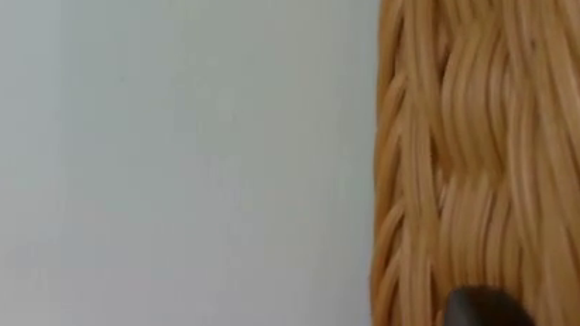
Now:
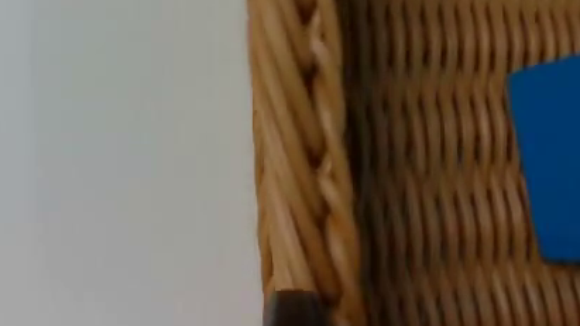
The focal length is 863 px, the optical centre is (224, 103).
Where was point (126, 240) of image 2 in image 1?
[182, 134]
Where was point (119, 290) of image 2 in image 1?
[169, 190]
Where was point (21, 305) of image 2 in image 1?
[56, 195]
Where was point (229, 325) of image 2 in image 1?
[289, 245]
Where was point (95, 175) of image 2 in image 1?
[153, 53]
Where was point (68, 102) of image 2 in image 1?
out of view
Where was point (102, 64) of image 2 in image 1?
out of view
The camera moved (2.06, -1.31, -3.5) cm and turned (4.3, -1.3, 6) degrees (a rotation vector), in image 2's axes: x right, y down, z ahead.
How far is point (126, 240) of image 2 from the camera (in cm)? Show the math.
Match in image 1: (182, 134)
Lens distortion: small
With the camera's turn undone = (182, 134) rotated by (-4.3, 1.3, -6) degrees = (208, 202)
Disparity in x = 208 - 126 = 82 px
Pixels from centre = 208 - 224 = -16 px
Depth = (focal length * move right - pixels from centre * move ahead) / disparity = (863 * 2.06 - (-16) * (-3.5)) / 82 = (1777.78 - 56) / 82 = 1721.78 / 82 = 21.0 cm
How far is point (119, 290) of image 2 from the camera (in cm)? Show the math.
Match in image 1: (169, 190)
Lens distortion: small
With the camera's turn undone = (169, 190) rotated by (-4.3, 1.3, -6) degrees = (201, 260)
Disparity in x = 201 - 119 = 82 px
Pixels from centre = 201 - 224 = -23 px
Depth = (focal length * move right - pixels from centre * move ahead) / disparity = (863 * 2.06 - (-23) * (-3.5)) / 82 = (1777.78 - 80.5) / 82 = 1697.28 / 82 = 20.7 cm
